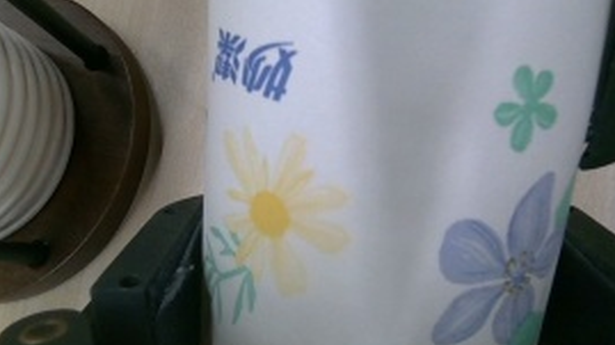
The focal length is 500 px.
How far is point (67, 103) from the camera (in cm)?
15.2
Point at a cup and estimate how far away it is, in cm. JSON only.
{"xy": [408, 33], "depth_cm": 4.4}
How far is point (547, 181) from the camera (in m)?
0.052
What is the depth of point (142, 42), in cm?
17.1
